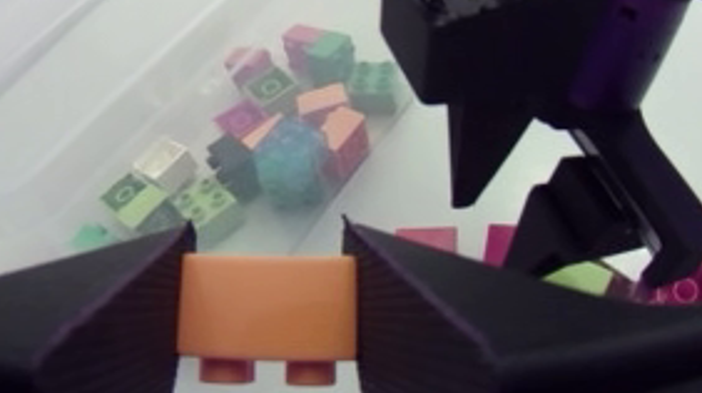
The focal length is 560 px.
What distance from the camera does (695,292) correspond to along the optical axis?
0.238 metres

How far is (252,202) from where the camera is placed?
0.275m

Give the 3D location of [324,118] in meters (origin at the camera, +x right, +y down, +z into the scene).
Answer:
(-0.014, -0.042, 0.304)

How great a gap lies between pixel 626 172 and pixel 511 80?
49 millimetres

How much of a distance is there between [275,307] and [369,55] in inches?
9.68

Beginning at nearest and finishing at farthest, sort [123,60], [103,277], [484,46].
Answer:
[103,277]
[484,46]
[123,60]

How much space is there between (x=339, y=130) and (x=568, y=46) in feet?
0.609

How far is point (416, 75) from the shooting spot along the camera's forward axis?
0.153 metres

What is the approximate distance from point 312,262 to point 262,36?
15.3cm

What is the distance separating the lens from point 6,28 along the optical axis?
27.4cm

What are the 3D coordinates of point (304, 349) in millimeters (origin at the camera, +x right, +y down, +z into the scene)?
(-7, 27, 96)

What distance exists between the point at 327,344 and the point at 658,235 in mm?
117

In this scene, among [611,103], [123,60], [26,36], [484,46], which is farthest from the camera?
[123,60]

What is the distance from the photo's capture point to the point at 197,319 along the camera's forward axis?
0.312 ft

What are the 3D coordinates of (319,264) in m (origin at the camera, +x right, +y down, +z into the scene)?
(-0.005, 0.012, 0.099)

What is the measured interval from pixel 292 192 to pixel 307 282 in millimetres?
210

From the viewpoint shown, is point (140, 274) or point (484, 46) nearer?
point (140, 274)

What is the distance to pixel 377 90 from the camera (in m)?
0.345

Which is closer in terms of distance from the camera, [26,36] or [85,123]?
[85,123]

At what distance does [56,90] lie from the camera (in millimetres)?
311

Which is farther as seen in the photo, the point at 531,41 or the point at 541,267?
the point at 541,267

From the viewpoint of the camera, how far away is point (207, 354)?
94mm

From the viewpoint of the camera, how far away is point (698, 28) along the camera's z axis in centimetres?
36.2
